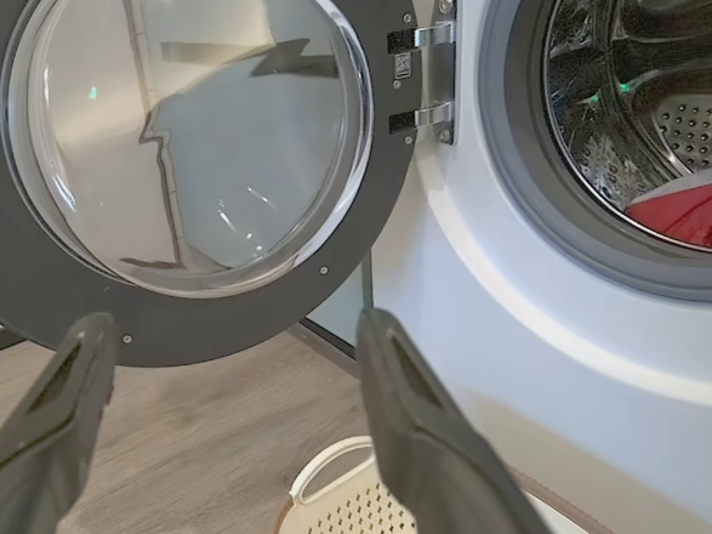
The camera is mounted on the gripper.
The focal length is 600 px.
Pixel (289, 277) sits 60 cm from the camera.
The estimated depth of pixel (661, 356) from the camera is 56 cm.
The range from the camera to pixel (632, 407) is 59 cm.
